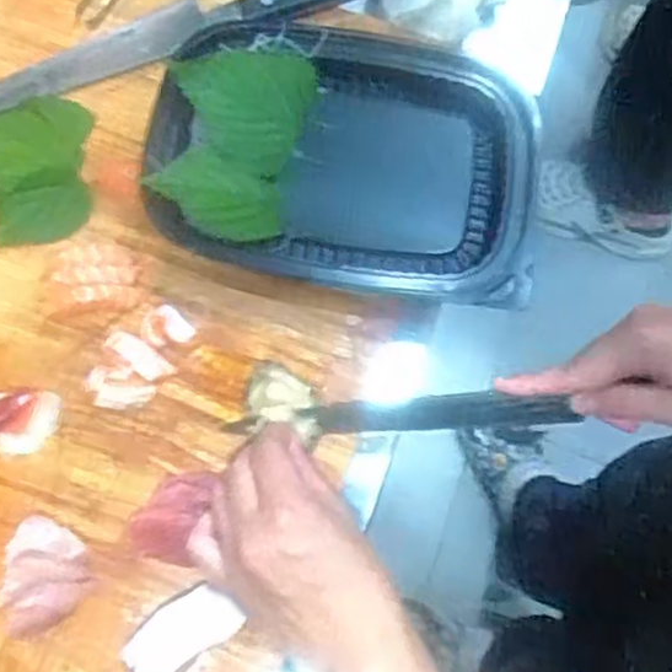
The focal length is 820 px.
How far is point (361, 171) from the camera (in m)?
0.53
